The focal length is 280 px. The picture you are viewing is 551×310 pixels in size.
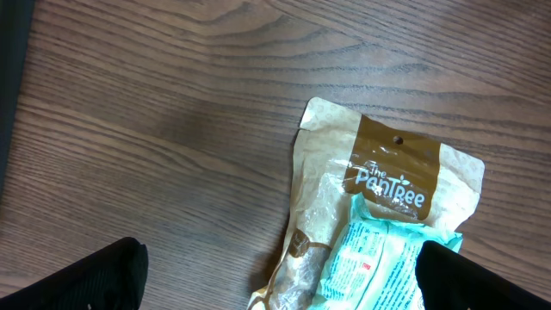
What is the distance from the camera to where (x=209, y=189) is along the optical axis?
0.24m

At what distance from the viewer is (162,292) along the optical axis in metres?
0.26

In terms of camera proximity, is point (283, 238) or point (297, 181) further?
point (283, 238)

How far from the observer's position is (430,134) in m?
0.23

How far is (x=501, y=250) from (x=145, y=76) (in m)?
0.34

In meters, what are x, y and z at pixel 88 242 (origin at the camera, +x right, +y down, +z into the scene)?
(-0.172, 0.079, 0.252)

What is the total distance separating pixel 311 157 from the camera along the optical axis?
0.21 metres

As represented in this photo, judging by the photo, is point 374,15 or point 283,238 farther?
point 283,238

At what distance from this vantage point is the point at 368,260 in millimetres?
193

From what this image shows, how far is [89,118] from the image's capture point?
0.753ft

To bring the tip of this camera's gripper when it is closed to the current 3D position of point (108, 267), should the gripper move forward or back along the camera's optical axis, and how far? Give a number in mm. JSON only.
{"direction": "back", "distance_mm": 17}

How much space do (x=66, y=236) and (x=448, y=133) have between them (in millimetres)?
345

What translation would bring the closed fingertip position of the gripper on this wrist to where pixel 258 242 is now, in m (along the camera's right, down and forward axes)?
(-0.015, 0.043, 0.154)

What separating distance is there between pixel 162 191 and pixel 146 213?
2.5 cm

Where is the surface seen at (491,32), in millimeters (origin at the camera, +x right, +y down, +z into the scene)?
(164, -95, 212)

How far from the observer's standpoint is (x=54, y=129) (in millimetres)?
232

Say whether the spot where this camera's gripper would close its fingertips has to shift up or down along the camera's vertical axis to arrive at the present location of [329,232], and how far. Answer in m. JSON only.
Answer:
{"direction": "down", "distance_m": 0.024}

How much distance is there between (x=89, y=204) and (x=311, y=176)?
0.642 ft

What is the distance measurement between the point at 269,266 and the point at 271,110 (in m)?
0.14

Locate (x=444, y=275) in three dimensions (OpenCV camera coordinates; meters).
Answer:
(0.048, 0.035, 0.080)

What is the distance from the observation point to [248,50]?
0.22 m

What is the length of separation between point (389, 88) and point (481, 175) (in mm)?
106

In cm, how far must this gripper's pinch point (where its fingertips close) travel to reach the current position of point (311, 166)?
12.4

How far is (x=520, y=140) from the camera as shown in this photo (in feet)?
0.75

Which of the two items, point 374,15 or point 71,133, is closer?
point 374,15
